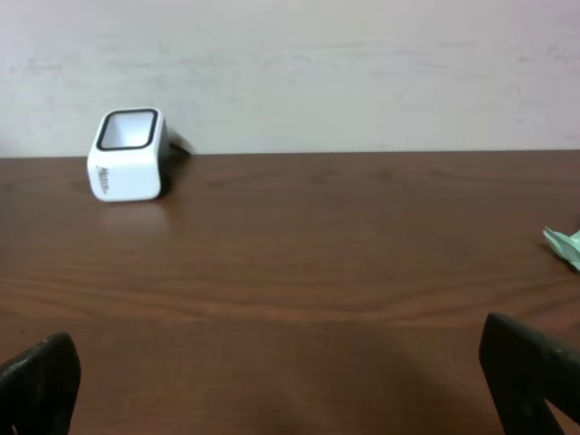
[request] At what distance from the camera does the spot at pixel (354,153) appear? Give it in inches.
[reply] The camera is 24.1 inches from the spot at pixel (354,153).
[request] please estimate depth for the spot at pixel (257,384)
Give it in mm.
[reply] Close to 273 millimetres.
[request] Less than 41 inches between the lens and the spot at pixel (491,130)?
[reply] yes
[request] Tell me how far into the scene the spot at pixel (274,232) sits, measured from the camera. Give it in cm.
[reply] Estimated at 43.5 centimetres.
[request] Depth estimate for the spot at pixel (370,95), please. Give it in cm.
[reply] Looks like 57.1 centimetres.
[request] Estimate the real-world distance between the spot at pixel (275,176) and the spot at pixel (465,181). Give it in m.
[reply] Straight line: 0.251 metres.
